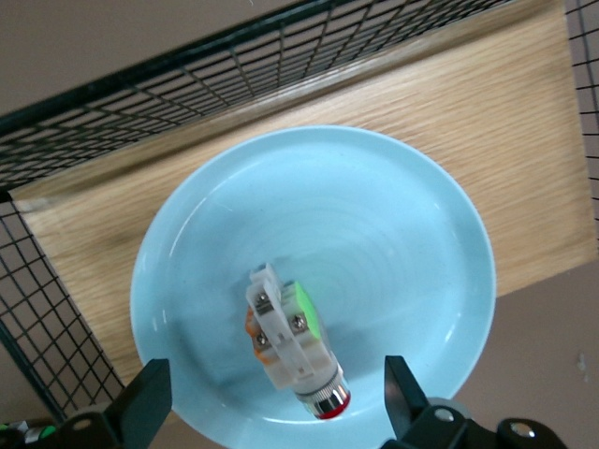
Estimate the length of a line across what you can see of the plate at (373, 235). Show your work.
Physical span ≈ 18.5 cm
Opposite edges: (131, 287), (495, 287)
Span in the image = 495 - 131 = 364 px
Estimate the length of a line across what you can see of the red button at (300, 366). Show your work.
Physical span ≈ 8.4 cm
Opposite edges: (257, 269), (324, 419)
Span in the image = √((324 - 257)² + (419 - 269)²) = 164 px
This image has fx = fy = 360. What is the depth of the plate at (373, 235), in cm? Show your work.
Depth = focal length × physical span / span in the image = 360 × 18.5 / 364 = 18.3 cm
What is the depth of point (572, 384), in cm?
44.1
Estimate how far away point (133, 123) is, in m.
0.140
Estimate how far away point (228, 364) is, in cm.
20.6
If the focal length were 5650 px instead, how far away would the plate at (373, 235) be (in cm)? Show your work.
Depth = focal length × physical span / span in the image = 5650 × 18.5 / 364 = 287.2 cm
